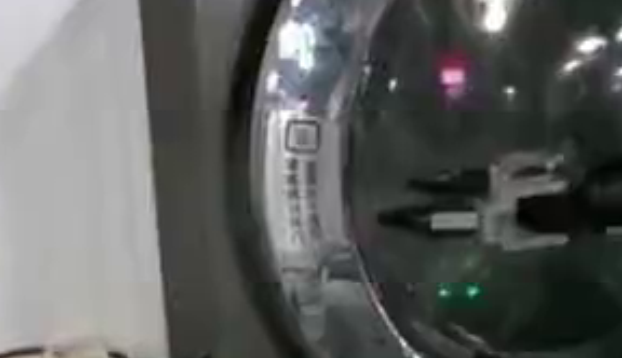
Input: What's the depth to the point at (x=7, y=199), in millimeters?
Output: 1306
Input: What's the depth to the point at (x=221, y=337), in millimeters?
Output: 574
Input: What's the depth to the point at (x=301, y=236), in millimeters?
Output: 541
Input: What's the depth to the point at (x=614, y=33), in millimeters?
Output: 636
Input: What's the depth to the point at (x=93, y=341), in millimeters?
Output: 1360
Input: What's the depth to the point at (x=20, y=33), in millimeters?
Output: 1283
